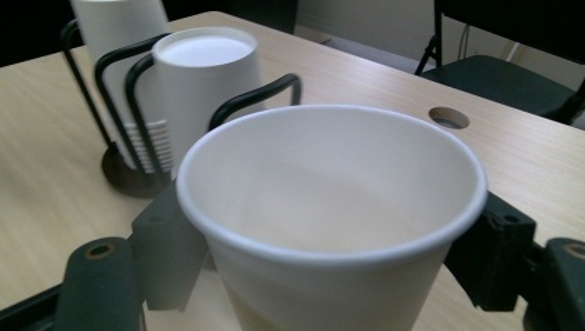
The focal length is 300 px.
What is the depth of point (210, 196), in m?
0.076
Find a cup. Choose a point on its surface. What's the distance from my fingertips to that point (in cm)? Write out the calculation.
Where the fingertips would meet: at (315, 188), depth ≈ 11.2 cm
Cup: at (331, 192), depth ≈ 9.7 cm
Ahead = object depth - fingertip depth = 9.7 - 11.2 = -1.5 cm
Right of the fingertips ≈ 0.4 cm
Down from the fingertips ≈ 0.0 cm
Straight-line distance = √(ahead² + right² + down²) = √((-1.5)² + 0.4² + 0.0²) = 1.6 cm
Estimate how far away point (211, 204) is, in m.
0.076
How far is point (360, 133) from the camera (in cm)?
9.0
